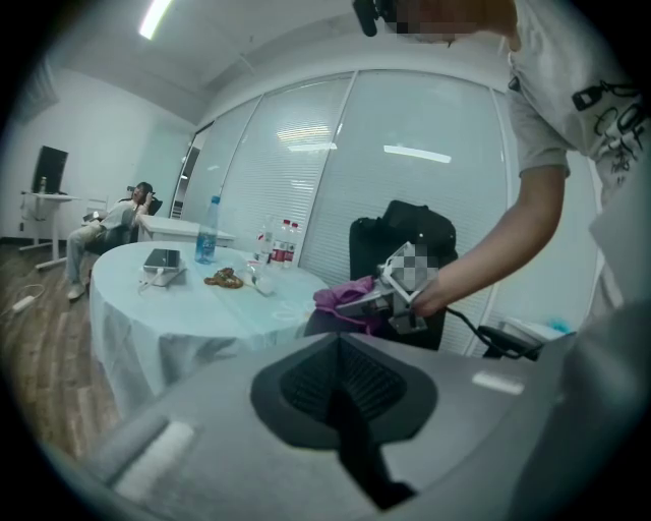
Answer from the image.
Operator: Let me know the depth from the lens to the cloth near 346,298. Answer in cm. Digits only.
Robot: 30.5
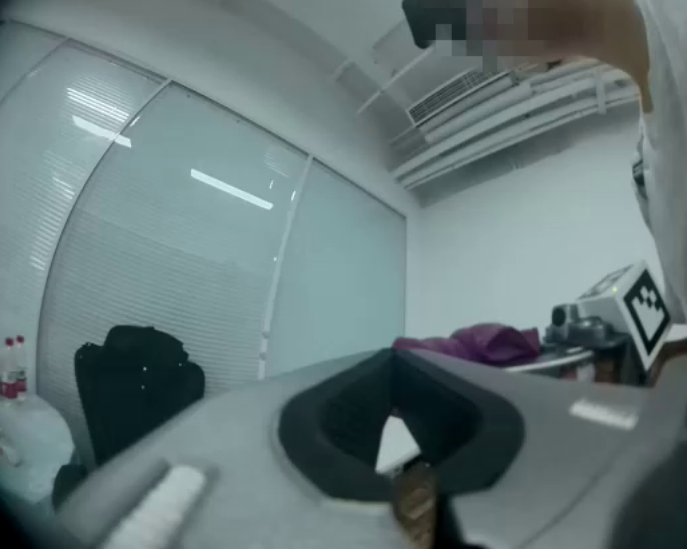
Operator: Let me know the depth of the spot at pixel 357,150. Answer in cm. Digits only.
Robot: 166.8
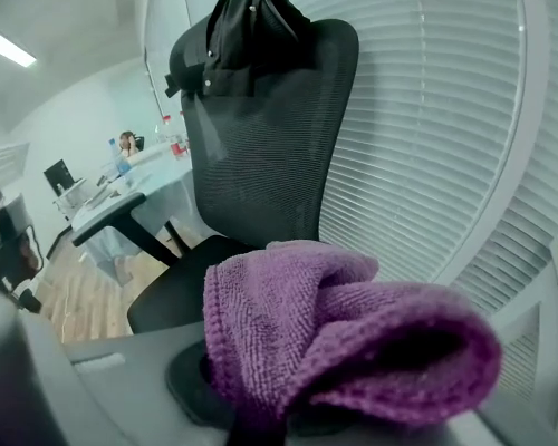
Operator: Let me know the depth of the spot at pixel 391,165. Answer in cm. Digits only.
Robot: 30.0
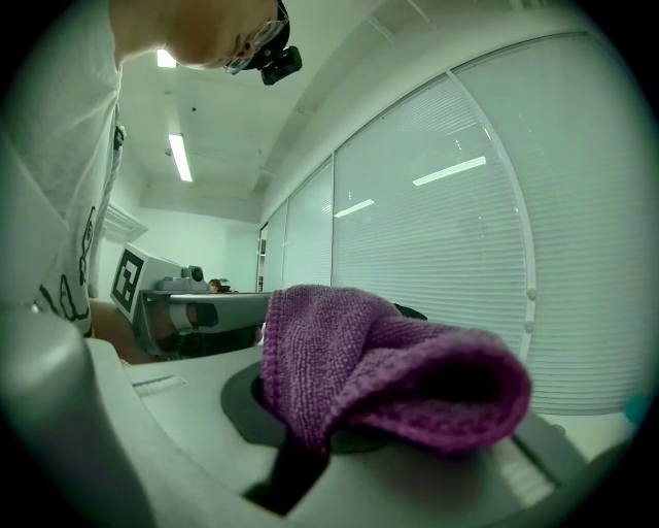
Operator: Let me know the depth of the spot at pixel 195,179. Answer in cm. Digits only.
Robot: 297.1
